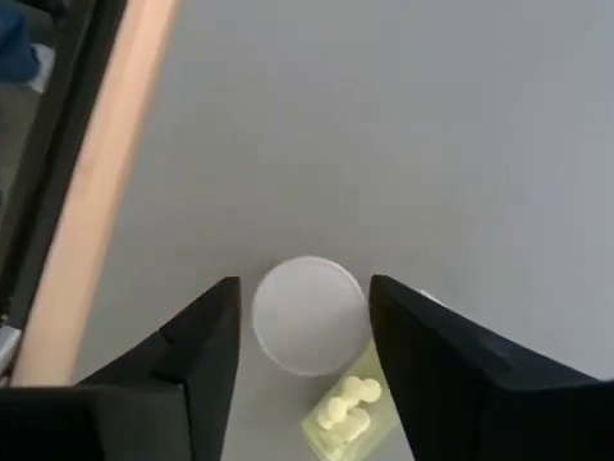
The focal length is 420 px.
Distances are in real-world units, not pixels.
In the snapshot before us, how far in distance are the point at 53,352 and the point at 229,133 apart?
0.10 m

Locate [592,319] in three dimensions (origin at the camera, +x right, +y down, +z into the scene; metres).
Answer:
(0.104, 0.033, 0.160)

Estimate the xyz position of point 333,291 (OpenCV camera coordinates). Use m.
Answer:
(0.006, 0.013, 0.092)

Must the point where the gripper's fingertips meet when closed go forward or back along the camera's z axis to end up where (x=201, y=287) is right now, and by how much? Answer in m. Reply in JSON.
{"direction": "forward", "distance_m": 0.037}

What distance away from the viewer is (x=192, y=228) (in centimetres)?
14.8

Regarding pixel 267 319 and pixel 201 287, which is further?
pixel 201 287

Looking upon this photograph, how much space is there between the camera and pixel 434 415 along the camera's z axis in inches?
3.06

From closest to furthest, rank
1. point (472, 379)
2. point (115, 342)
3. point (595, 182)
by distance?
point (472, 379) < point (115, 342) < point (595, 182)

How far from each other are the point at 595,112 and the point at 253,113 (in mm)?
131

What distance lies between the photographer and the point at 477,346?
7.1 cm

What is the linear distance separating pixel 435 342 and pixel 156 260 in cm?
10.4

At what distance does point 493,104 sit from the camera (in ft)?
0.54

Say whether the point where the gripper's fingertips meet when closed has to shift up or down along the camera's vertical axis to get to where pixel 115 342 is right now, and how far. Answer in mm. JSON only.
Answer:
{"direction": "down", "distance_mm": 21}

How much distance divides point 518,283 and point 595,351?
0.04 meters

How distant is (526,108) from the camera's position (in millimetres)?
164

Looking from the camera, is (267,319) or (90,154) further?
(90,154)

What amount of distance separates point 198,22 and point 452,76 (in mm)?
99

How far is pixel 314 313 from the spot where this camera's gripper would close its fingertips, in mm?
18

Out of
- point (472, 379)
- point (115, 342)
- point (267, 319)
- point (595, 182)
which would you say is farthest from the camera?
point (595, 182)

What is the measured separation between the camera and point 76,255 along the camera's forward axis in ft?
0.47

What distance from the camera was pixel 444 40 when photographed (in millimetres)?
163

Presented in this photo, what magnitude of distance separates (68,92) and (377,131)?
11.7cm

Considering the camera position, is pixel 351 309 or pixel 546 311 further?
pixel 546 311

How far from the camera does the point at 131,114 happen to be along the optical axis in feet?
0.49

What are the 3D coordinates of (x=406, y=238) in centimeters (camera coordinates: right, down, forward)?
(3.6, 0.3, 15.6)

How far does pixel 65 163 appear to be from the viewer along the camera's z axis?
146 millimetres

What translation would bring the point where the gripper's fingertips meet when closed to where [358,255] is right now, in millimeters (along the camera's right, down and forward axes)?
(17, -9, 44)
